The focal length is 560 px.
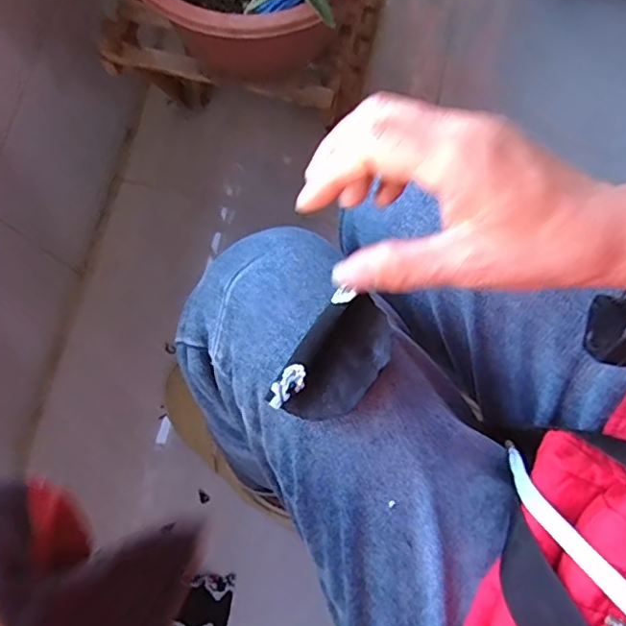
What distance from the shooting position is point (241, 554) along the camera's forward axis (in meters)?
0.725

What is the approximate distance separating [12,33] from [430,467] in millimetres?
598

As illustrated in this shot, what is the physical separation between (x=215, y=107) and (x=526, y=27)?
0.644m

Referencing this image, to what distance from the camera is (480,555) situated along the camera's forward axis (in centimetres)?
32.3

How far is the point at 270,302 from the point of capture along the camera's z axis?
31.9 centimetres

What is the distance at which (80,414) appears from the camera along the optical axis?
0.776 metres

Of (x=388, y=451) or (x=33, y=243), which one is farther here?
(x=33, y=243)

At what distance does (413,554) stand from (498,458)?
0.091 meters

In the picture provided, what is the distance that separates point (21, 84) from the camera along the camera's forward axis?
60.2 cm

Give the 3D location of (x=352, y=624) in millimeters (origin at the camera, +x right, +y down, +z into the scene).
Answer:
(24, 184, 332)

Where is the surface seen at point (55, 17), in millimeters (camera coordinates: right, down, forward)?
(-304, -348, 667)

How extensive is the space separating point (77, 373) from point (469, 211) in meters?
0.699

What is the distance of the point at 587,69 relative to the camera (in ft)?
3.605

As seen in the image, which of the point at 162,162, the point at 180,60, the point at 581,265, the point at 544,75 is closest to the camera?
the point at 581,265

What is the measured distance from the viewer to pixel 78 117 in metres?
0.745

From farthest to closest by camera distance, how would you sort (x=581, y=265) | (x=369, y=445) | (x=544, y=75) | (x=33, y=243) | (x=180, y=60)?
(x=544, y=75) > (x=33, y=243) > (x=180, y=60) > (x=369, y=445) > (x=581, y=265)

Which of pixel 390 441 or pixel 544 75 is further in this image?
pixel 544 75

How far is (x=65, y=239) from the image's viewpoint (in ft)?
2.493

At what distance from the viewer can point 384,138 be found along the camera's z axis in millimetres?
226

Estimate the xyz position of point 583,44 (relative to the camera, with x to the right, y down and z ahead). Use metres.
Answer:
(0.509, -0.506, 1.065)

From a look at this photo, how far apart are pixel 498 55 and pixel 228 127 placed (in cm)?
62.8

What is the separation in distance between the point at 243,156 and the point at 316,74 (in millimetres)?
315

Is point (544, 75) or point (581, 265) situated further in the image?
point (544, 75)
